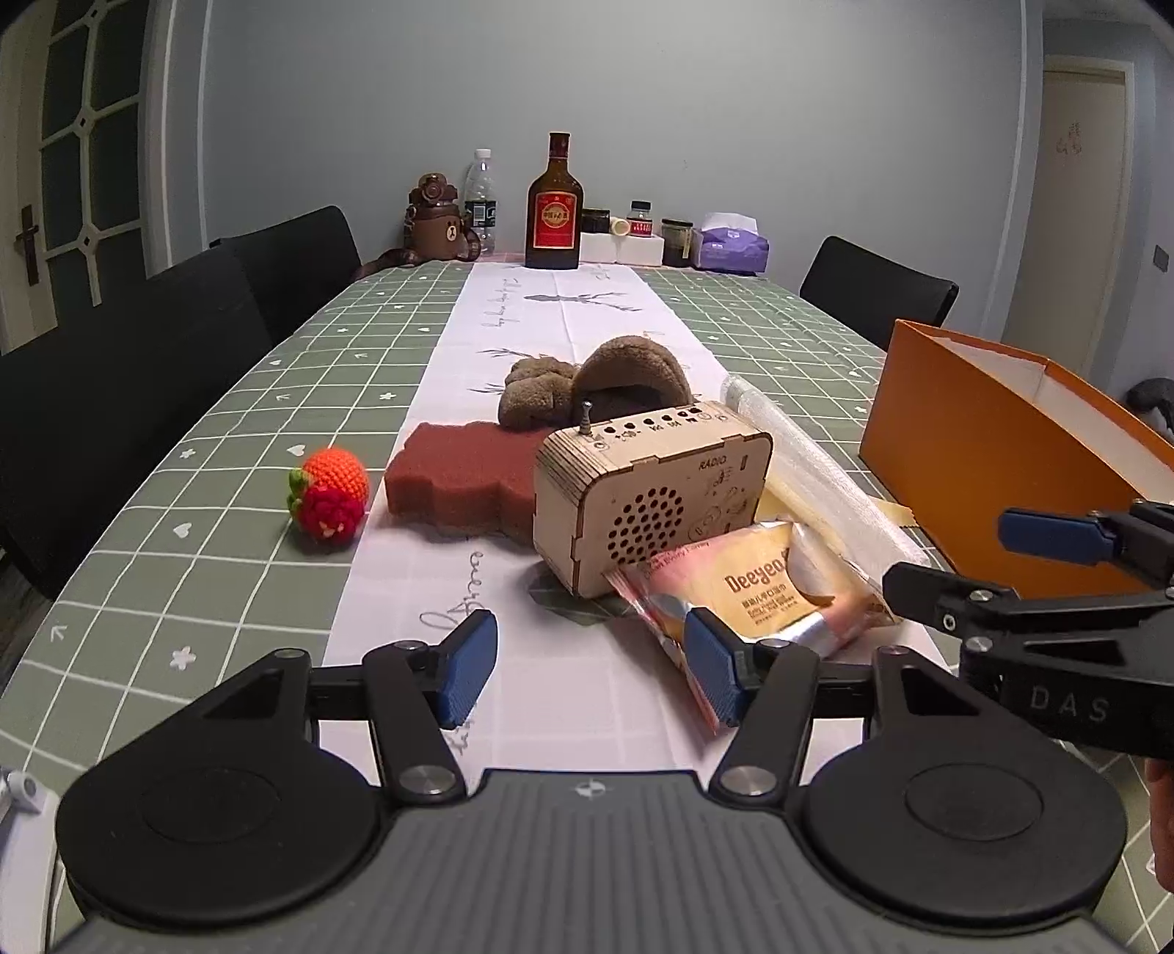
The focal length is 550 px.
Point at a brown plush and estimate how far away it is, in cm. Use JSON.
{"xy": [629, 376], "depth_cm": 29.6}
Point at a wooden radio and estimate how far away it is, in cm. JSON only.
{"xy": [629, 488], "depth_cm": 22.8}
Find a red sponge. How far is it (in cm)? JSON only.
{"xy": [467, 478], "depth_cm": 27.9}
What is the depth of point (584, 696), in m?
0.211
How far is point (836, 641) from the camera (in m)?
0.220
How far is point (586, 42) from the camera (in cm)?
82.2
